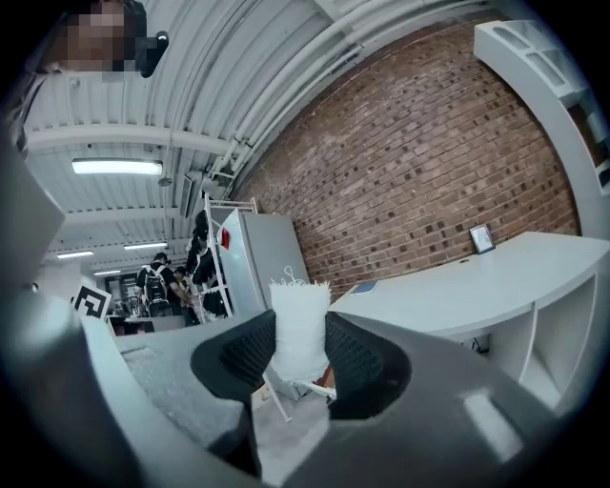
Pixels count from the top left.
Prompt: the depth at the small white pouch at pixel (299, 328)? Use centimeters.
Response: 10.0 cm

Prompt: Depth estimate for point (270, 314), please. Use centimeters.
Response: 10.3 cm

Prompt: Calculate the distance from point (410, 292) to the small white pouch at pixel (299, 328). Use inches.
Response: 28.1 in

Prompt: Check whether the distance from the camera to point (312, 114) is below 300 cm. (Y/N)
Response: Y

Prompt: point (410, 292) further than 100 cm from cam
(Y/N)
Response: N

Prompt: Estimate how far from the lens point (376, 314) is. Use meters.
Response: 0.516 m

